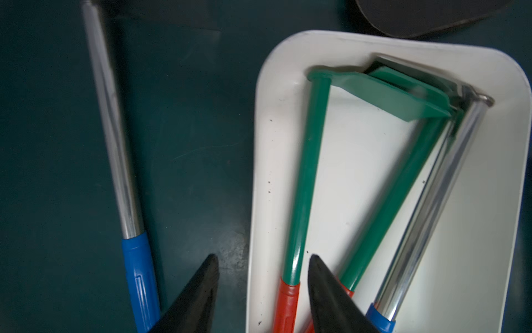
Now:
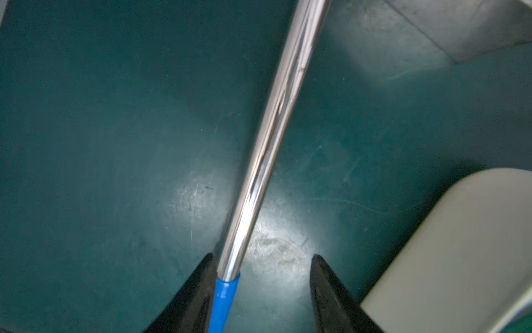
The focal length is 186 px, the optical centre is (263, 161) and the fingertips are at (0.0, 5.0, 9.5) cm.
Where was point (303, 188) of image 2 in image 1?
[166, 153]
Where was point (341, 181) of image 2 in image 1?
[190, 136]
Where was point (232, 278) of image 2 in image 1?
[135, 234]
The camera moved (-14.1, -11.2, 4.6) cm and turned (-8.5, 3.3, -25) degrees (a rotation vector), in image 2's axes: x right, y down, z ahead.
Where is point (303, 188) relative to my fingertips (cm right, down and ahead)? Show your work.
In image 1: (166, 153)
Lens distortion: small
Corrected for the turn = (166, 153) rotated by (8.5, -3.3, 25) degrees = (168, 79)
Shift in x = 168 - 303 = -135 px
Pixels from centre = 168 - 263 = -95 px
Depth = (focal length * move right - pixels from centre * move ahead) / shift = (186 * (-14.1) - (-95) * 4.6) / (-135) = (-2622.6 - (-437)) / (-135) = -2185.6 / (-135) = 16.2 cm
Right of the camera = (x - centre x) * depth / focal length = (303 - 263) * 16.2 / 186 = 3.5 cm
Down from the camera = (y - centre y) * depth / focal length = (188 - 161) * 16.2 / 186 = 2.4 cm
From the fingertips = (right, down, depth) - fingertips = (3.5, 2.4, 16.2) - (0.0, 5.0, 9.5) = (3.5, -2.6, 6.7) cm
Between the fingers? no
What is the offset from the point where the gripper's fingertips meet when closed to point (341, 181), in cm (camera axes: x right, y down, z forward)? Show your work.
In image 1: (190, 136)
Lens distortion: small
Corrected for the turn = (190, 136) rotated by (8.5, -3.3, 25) degrees = (199, 74)
Shift in x = 199 - 341 = -142 px
Pixels from centre = 199 - 263 = -64 px
Depth = (focal length * move right - pixels from centre * move ahead) / shift = (186 * (-14.1) - (-64) * 4.6) / (-142) = (-2622.6 - (-294.4)) / (-142) = -2328.2 / (-142) = 16.4 cm
Right of the camera = (x - centre x) * depth / focal length = (341 - 263) * 16.4 / 186 = 6.9 cm
Down from the camera = (y - centre y) * depth / focal length = (181 - 161) * 16.4 / 186 = 1.8 cm
From the fingertips = (right, down, depth) - fingertips = (6.9, 1.8, 16.4) - (0.0, 5.0, 9.5) = (6.9, -3.2, 6.9) cm
Between the fingers? no
